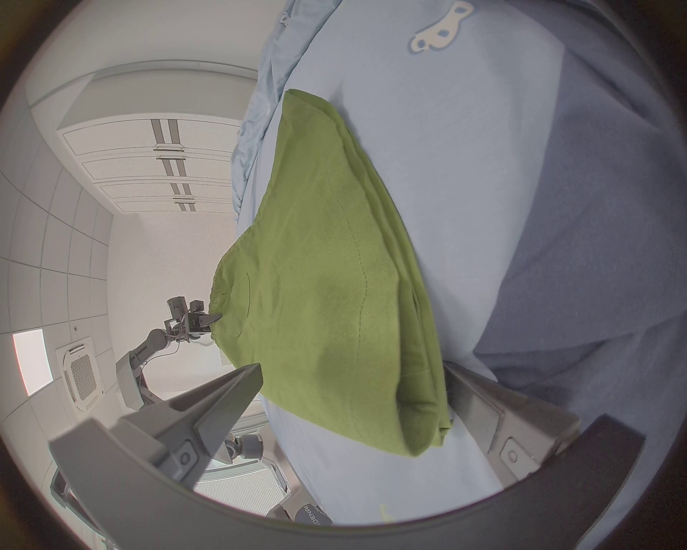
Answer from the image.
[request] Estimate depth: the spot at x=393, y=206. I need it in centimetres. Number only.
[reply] 9.1
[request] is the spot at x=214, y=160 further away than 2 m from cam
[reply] no
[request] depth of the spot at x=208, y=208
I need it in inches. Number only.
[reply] 74.0
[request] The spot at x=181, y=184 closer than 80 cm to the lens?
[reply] no
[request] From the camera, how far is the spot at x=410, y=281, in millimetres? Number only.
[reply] 84
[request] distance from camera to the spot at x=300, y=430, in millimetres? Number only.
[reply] 229
